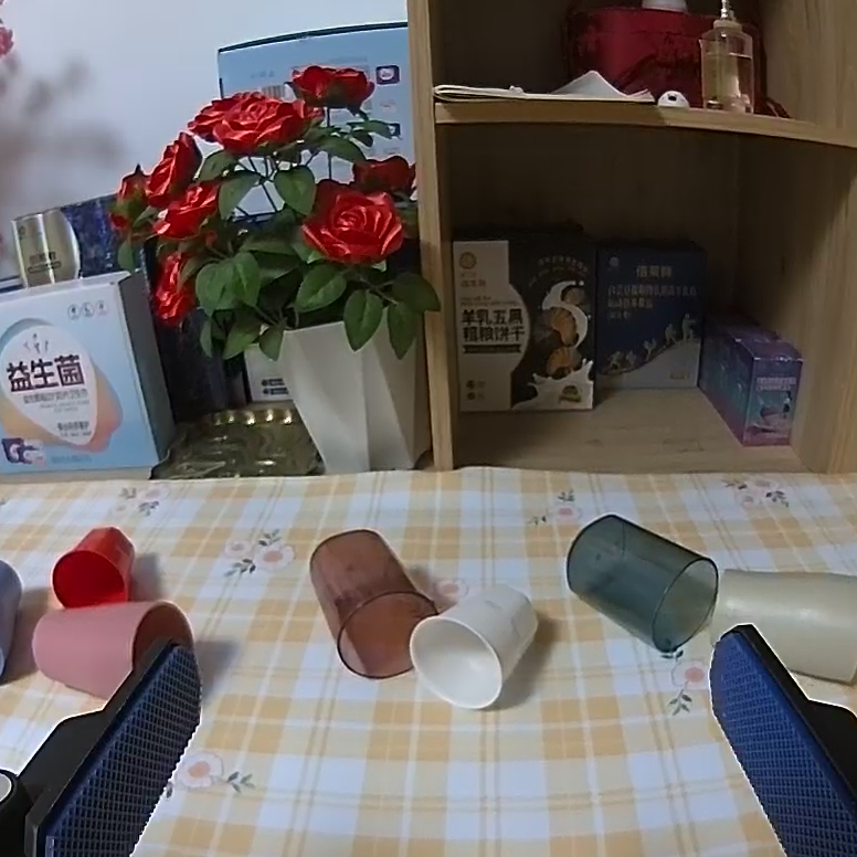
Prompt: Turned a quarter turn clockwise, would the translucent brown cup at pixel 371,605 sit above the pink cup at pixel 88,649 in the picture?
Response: No

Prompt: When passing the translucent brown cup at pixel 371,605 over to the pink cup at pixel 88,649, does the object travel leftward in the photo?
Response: Yes

